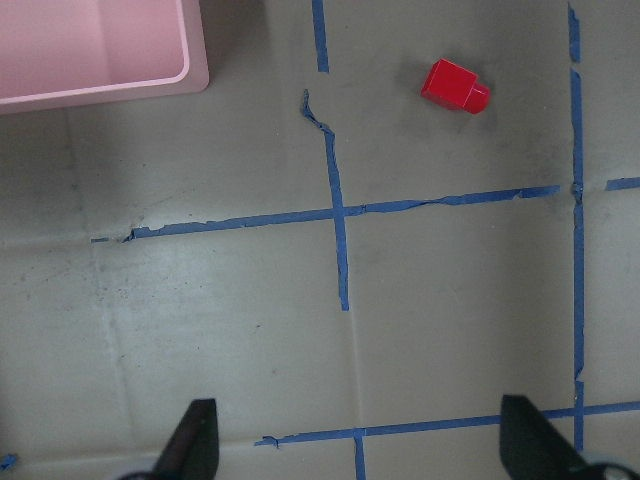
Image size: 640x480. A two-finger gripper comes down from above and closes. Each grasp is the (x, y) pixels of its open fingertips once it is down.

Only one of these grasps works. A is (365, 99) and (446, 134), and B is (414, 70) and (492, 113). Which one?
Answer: B

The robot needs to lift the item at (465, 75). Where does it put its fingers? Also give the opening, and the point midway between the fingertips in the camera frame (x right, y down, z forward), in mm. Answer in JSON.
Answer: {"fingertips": [[441, 118], [467, 64]], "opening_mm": 54, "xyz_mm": [125, -140, 440]}

